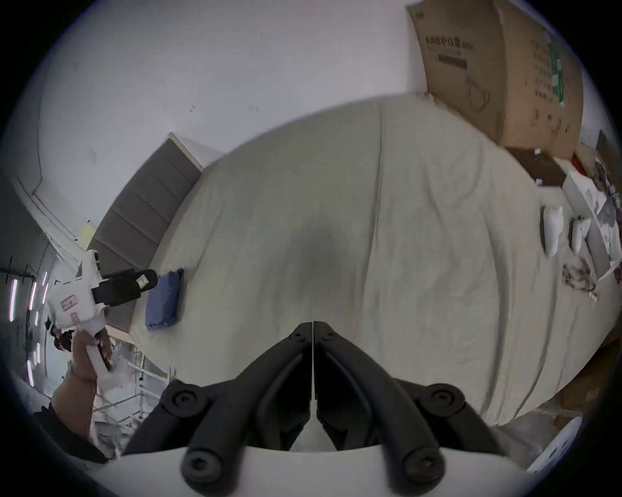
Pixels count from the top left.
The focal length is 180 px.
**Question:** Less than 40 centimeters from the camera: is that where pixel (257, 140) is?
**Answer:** no

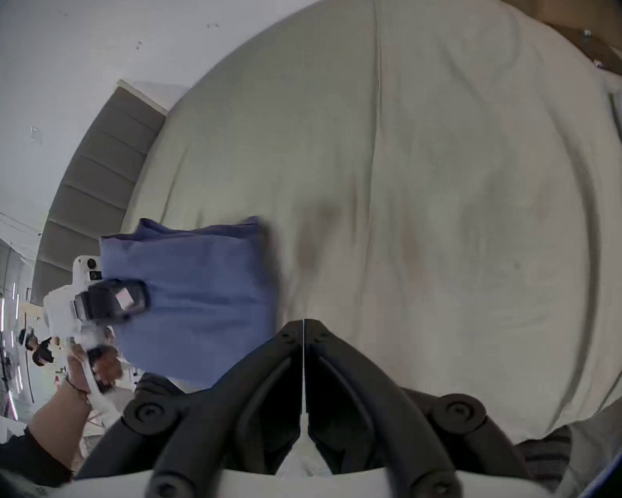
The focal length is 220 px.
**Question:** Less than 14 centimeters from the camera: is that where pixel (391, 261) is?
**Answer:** no

